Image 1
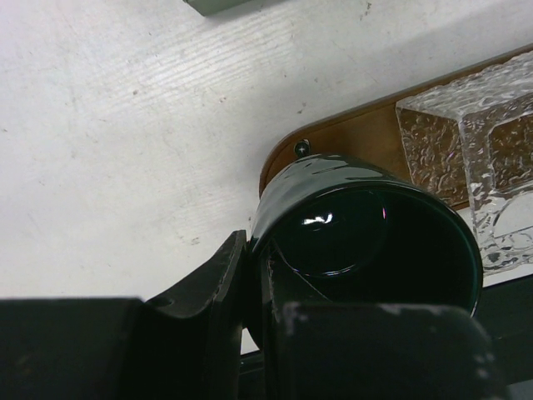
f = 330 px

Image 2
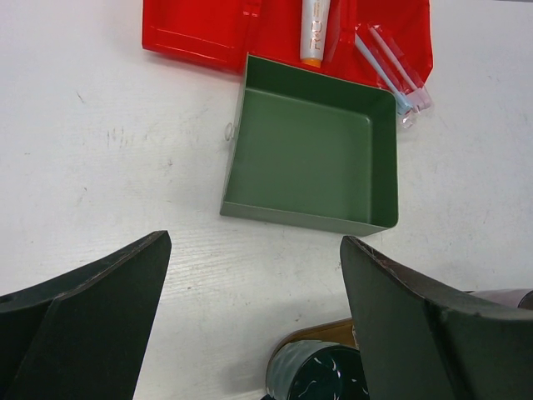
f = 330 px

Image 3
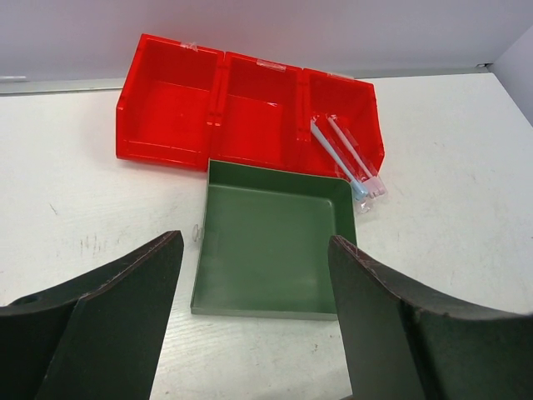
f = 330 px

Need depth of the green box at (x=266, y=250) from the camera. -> about 44.6 centimetres
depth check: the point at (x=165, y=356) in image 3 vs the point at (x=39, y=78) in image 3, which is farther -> the point at (x=39, y=78) in image 3
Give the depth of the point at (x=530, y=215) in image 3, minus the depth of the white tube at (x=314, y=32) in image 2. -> 15.3 centimetres
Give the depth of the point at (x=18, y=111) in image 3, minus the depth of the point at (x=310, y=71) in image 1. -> 21.4 centimetres
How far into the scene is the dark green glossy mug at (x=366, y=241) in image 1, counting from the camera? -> about 19.6 centimetres
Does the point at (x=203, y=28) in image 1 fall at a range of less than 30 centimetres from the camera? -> yes
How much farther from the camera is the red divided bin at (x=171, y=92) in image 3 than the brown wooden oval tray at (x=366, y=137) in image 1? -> 28.3 centimetres
